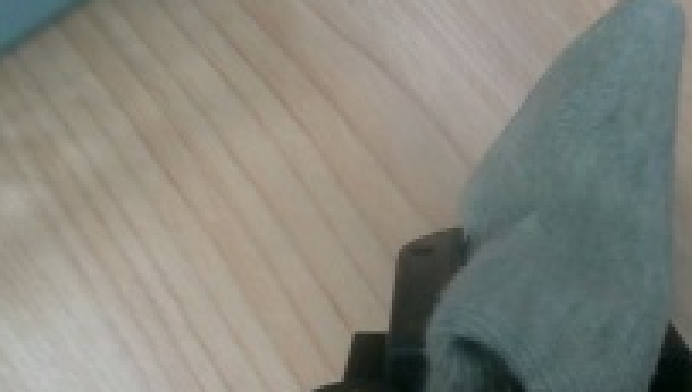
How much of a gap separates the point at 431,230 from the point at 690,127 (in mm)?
63

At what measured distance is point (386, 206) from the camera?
159mm

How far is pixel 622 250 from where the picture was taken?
0.083 m

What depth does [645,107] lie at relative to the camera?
0.310 ft

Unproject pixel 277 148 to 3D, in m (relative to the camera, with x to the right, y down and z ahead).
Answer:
(-0.014, -0.010, 0.165)

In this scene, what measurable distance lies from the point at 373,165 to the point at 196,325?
0.164ft

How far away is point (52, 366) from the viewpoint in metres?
0.154

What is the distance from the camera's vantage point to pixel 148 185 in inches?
6.49

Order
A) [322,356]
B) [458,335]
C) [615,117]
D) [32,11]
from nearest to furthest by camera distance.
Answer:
1. [458,335]
2. [615,117]
3. [322,356]
4. [32,11]

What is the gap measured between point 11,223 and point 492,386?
0.124 m

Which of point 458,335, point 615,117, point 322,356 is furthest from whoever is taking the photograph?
point 322,356

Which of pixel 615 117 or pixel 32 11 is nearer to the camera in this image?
pixel 615 117

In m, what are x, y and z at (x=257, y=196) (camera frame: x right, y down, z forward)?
(-0.018, 0.000, 0.162)

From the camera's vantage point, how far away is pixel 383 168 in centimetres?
16.2

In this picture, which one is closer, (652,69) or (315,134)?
(652,69)

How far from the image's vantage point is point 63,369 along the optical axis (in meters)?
0.153

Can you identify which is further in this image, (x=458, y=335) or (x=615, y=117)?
(x=615, y=117)

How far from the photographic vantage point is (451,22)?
0.566 ft

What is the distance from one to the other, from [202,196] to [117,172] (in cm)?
1.9

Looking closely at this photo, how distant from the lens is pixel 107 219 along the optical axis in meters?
0.163

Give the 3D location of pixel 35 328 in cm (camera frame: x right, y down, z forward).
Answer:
(-6.2, 2.7, 15.6)

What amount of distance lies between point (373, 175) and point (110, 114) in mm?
59
